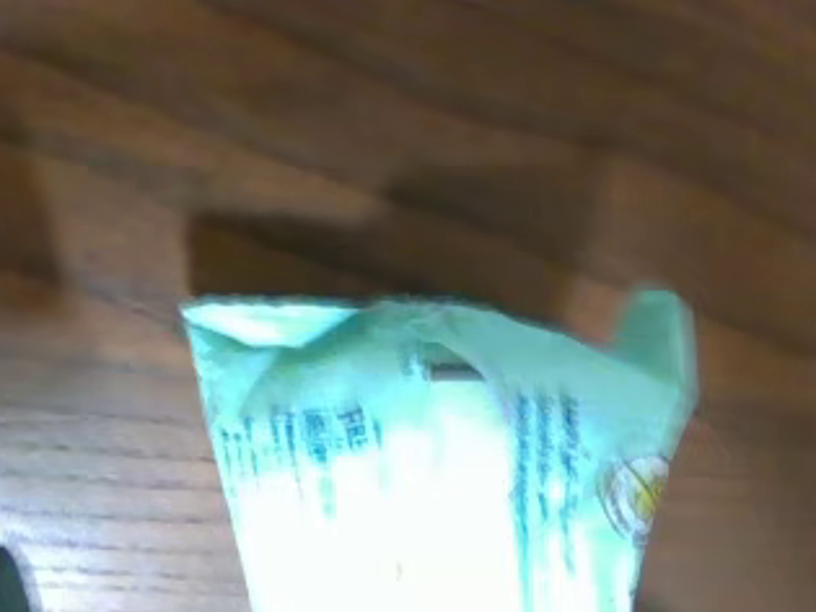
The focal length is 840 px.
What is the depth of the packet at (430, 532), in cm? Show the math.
Actual size ≈ 6.5 cm
Endpoints: (235, 536), (647, 528)
Size in pixels = √((647 − 235)² + (536 − 528)²) = 412 px
Depth = focal length × actual size ÷ size in pixels = 840 × 6.5 ÷ 412 = 13.3 cm
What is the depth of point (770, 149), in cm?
17.7
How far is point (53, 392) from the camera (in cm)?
13.1
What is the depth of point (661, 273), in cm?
17.3
